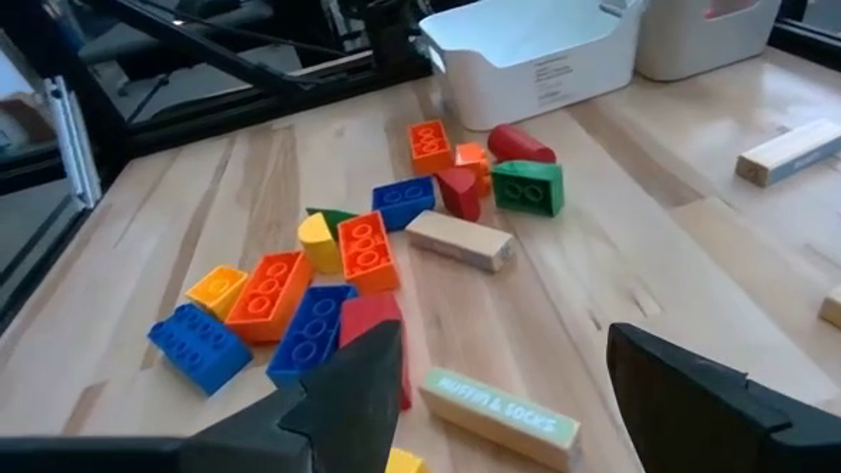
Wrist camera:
**Which way do you tap the blue brick seen at (x=205, y=350), left or right in this view, to close the gap between it and the red block seen at (x=370, y=308)?**
Right.

**To keep clear of the blue brick seen at (x=205, y=350), should the operator jog the gripper to the left or right, as seen in the camera image?**
Right.

